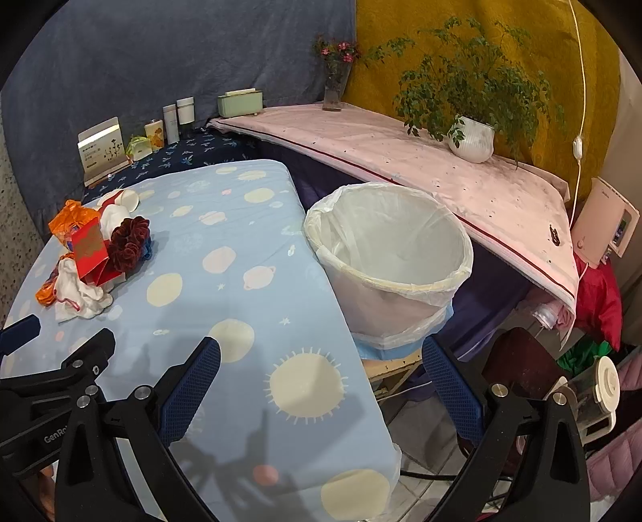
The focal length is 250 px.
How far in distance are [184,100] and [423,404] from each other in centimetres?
164.9

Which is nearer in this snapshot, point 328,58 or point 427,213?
point 427,213

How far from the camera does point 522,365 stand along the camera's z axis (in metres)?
0.460

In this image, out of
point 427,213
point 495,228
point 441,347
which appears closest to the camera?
point 441,347

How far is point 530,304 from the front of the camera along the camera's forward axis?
362 mm

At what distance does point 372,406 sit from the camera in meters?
0.185

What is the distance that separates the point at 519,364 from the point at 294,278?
2.047 feet

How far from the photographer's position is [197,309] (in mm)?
244

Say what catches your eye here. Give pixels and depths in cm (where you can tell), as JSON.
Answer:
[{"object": "blender", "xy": [594, 394]}, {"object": "potted plant", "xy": [472, 137], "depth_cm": 56.5}, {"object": "white-lined bin", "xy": [389, 257], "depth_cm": 50.5}, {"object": "pink-covered shelf", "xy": [441, 177], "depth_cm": 47.4}, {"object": "flower vase", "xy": [335, 88], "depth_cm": 101.1}]

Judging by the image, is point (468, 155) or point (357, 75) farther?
point (357, 75)

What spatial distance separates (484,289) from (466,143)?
434 mm

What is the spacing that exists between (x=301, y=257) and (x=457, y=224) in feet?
0.835

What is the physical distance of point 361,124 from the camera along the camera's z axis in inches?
32.23

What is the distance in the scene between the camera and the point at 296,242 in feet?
1.069

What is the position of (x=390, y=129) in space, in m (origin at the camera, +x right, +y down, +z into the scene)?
(0.245, -0.507, 0.776)

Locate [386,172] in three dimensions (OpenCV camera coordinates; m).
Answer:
(0.124, -0.191, 0.450)

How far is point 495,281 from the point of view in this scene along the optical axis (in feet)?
1.599

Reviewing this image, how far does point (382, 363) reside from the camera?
1.495 feet
